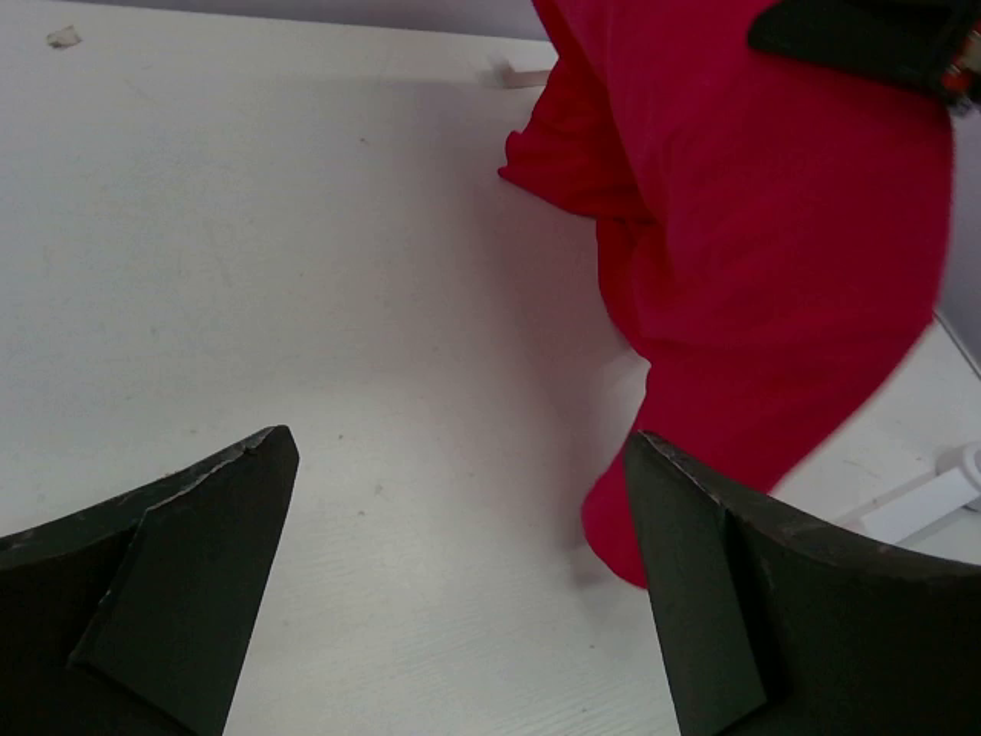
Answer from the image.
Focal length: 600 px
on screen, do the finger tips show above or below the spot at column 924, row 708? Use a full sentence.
In the frame, the finger tips are above the spot at column 924, row 708.
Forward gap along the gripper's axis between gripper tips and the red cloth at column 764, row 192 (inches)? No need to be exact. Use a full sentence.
Measured along the approach axis, the fingertips are short of the red cloth by 6 inches.
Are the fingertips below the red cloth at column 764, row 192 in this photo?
Yes.
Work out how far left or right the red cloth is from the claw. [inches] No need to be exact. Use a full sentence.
The lateral offset of the red cloth from the gripper fingertips is 5 inches to the right.
